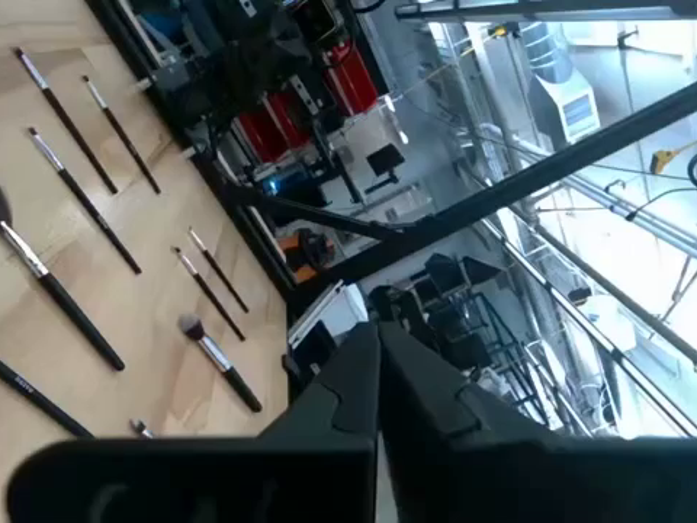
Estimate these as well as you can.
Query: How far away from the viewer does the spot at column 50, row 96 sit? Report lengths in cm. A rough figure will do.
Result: 41cm
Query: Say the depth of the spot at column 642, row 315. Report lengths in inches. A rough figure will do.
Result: 150in
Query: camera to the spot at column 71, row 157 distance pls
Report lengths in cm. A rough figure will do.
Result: 40cm
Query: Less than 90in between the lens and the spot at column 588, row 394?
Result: no
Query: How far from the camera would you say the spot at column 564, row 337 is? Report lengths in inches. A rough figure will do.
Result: 171in
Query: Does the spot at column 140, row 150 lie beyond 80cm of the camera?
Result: no
